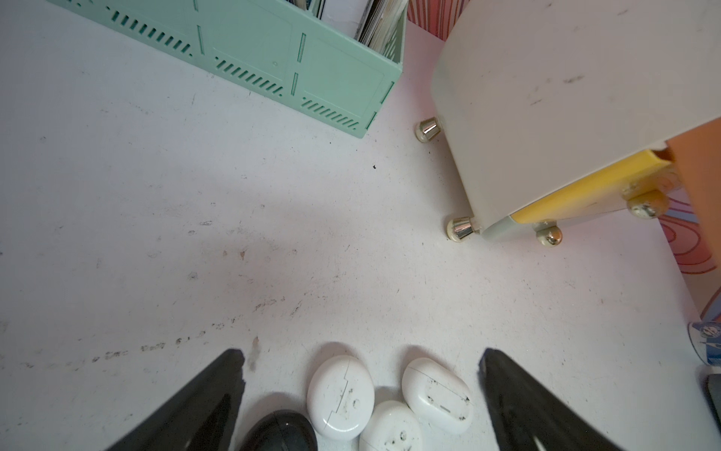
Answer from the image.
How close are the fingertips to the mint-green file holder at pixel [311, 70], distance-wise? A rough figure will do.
around 9 in
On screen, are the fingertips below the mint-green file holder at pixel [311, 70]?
yes
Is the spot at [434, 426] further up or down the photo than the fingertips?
down
